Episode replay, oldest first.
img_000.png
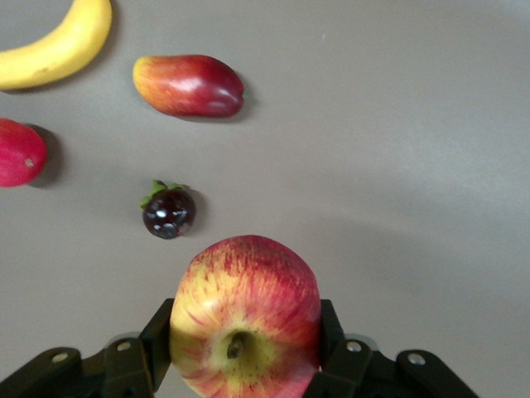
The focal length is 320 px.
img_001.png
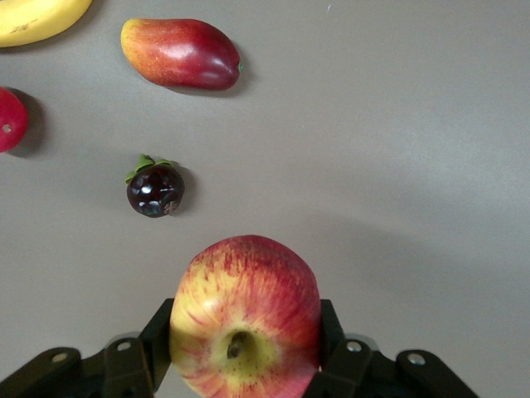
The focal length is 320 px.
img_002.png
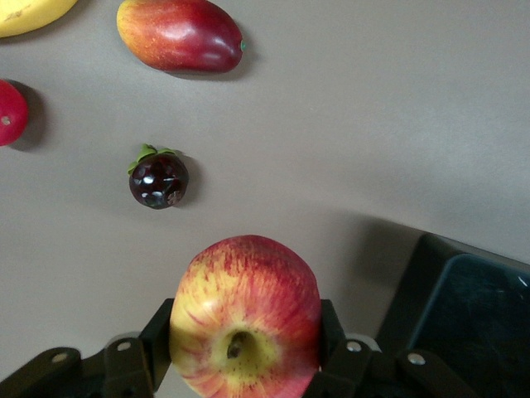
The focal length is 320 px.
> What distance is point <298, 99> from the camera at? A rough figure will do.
about 0.34 m
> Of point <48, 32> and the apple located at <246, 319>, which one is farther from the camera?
point <48, 32>
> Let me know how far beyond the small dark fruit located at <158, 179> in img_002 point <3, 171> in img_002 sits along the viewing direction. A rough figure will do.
about 0.06 m
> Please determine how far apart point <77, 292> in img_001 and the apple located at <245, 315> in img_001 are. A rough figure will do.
about 0.39 m
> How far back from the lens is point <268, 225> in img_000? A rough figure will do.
about 0.41 m
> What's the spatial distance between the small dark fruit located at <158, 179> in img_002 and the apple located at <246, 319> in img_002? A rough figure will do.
about 0.23 m
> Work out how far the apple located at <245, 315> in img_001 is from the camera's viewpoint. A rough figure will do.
about 0.12 m
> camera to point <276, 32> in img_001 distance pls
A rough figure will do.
about 0.34 m
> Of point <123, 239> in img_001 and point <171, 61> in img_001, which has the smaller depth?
point <171, 61> in img_001
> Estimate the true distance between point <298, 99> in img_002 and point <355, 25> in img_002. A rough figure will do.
about 0.09 m
